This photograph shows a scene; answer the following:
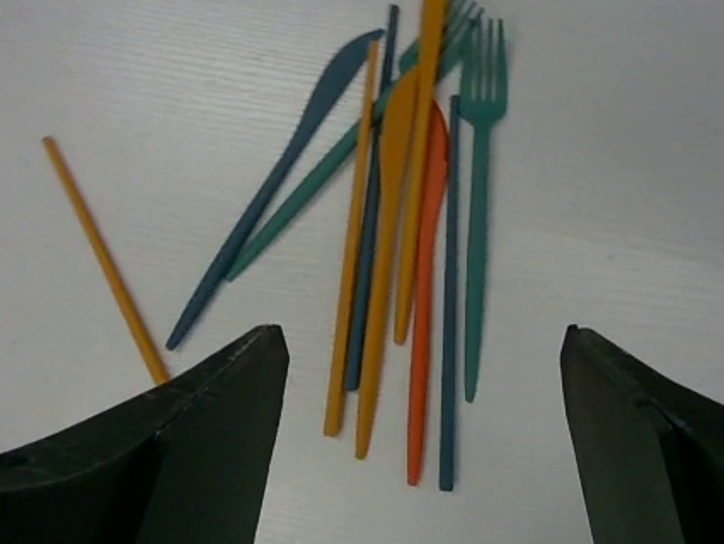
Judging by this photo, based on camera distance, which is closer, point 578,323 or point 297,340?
point 578,323

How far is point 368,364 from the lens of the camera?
1.052ft

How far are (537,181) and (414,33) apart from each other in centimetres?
9.3

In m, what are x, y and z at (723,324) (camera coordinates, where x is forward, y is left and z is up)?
(0.295, -0.166, -0.024)

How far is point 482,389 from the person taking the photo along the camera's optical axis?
1.034 feet

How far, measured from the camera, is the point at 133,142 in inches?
13.60

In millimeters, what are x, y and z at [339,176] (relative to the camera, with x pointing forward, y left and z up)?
(327, 10, 46)

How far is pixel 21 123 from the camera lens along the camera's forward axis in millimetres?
356

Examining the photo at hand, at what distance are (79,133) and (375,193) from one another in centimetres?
15.6

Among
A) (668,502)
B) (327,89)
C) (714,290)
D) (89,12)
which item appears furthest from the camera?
(89,12)

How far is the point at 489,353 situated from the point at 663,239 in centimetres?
9.7

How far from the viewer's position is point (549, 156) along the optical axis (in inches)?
12.15

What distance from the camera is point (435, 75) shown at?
31.3 centimetres

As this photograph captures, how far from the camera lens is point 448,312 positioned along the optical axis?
1.035ft

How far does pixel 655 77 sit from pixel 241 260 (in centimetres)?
21.6

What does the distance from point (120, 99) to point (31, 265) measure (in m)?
0.096

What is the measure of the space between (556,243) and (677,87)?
0.092 m

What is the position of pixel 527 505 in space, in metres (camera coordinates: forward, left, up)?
(0.312, -0.078, -0.109)

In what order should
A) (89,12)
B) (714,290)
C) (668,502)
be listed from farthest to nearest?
(89,12) → (714,290) → (668,502)

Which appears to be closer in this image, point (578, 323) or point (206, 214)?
point (578, 323)

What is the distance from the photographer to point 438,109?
1.040 feet

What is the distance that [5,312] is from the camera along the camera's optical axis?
358 mm

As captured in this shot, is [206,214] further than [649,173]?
Yes
